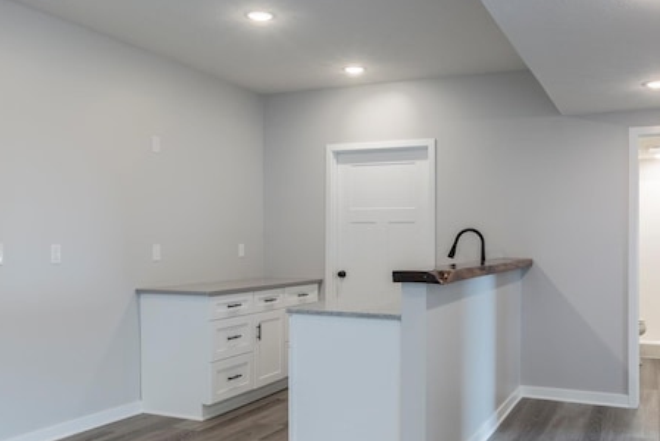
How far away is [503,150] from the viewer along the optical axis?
16.1ft

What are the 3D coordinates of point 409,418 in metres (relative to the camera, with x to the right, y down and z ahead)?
(0.35, 0.87, 2.76)

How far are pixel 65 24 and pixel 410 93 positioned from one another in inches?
102

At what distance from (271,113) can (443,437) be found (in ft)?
12.0

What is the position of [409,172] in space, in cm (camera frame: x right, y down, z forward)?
(66, -39, 530)

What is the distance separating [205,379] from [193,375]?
99 mm

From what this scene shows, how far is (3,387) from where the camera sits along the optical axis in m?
3.57

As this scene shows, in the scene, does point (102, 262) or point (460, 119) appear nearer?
point (102, 262)

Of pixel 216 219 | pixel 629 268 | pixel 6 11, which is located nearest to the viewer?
pixel 6 11

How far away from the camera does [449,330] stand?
10.0ft

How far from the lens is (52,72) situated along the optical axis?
3939 millimetres

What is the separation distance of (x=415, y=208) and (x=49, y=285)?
2.78m

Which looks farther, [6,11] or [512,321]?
[512,321]

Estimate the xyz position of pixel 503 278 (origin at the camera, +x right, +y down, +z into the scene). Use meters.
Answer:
(1.16, 0.39, 4.20)

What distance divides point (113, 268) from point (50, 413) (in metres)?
0.97

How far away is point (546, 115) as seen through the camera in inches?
187

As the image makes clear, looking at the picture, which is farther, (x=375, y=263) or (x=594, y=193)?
(x=375, y=263)

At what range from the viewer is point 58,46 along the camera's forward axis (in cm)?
397

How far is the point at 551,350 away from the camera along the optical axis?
15.4ft

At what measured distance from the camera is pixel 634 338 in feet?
14.5

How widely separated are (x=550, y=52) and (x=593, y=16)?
0.49 meters

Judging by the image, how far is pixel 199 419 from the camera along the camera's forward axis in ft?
13.8

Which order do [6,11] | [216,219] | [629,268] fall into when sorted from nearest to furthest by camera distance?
[6,11], [629,268], [216,219]
